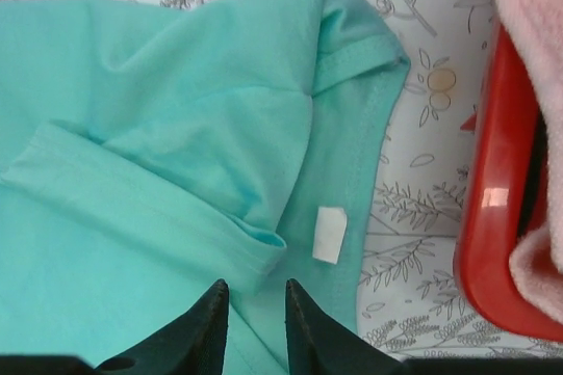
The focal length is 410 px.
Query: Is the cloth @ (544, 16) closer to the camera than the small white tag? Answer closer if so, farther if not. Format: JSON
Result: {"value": "closer"}
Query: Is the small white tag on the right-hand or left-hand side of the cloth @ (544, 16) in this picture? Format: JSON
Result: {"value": "left"}
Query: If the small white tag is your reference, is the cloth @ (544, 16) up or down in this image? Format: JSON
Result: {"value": "up"}
